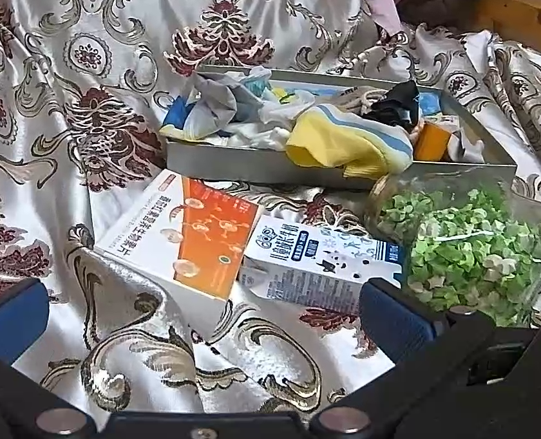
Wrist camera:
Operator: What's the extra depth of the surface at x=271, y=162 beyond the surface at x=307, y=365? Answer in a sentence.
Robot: With the surface at x=307, y=365 set to zero depth, the surface at x=271, y=162 sits at 16.2 cm.
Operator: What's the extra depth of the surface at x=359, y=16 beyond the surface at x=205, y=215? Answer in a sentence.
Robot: With the surface at x=205, y=215 set to zero depth, the surface at x=359, y=16 sits at 45.5 cm.
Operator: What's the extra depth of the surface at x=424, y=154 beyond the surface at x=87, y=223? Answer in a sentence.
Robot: With the surface at x=87, y=223 set to zero depth, the surface at x=424, y=154 sits at 15.4 cm.
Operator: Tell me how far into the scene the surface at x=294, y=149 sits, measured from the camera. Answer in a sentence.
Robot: In camera coordinates, the surface at x=294, y=149 has a depth of 39.6 cm.
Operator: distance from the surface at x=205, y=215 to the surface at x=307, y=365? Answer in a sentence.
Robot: From the surface at x=205, y=215 to the surface at x=307, y=365 it is 11.7 cm.
